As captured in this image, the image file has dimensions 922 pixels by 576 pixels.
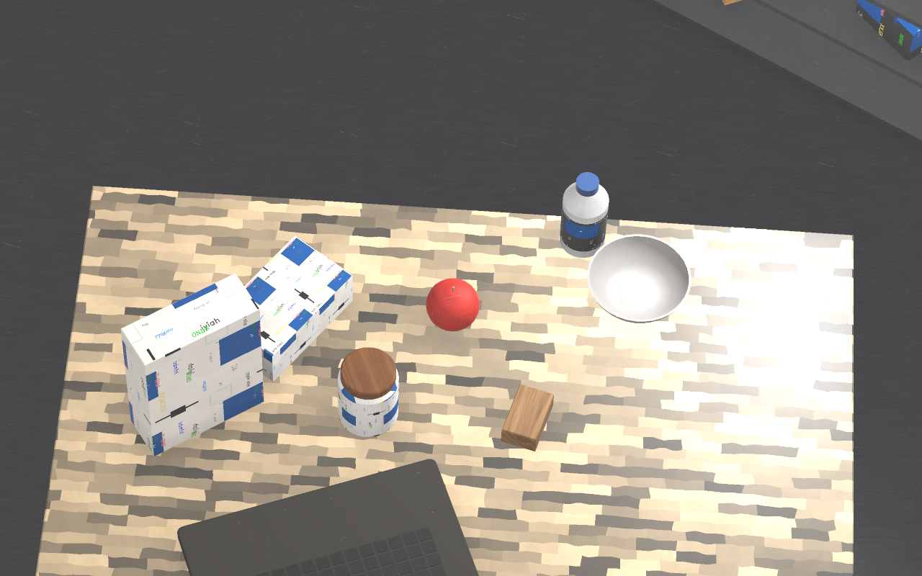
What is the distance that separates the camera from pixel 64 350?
512.4 centimetres

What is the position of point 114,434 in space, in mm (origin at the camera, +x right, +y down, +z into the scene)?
(-442, 187, 4347)

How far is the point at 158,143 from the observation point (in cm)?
533.5

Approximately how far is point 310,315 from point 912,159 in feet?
4.43

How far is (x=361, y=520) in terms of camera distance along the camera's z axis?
14.023 feet

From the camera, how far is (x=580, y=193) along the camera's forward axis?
4417 mm

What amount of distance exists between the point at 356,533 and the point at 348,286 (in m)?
0.35

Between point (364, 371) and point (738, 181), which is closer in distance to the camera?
point (364, 371)

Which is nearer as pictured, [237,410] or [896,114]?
[237,410]

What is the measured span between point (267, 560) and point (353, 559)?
10.7 centimetres

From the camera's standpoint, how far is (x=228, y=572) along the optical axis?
4.23 metres

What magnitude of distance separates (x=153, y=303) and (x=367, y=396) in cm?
36.1

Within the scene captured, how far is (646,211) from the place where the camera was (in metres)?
5.29

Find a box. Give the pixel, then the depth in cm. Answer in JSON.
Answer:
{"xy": [296, 302], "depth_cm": 438.8}

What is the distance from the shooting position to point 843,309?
14.690ft

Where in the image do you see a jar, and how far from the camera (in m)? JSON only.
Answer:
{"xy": [368, 392], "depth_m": 4.266}

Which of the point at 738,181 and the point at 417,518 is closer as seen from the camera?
the point at 417,518

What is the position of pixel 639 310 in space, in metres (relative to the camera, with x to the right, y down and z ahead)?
(0.233, 0.030, 4.464)

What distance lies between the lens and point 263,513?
14.032 ft
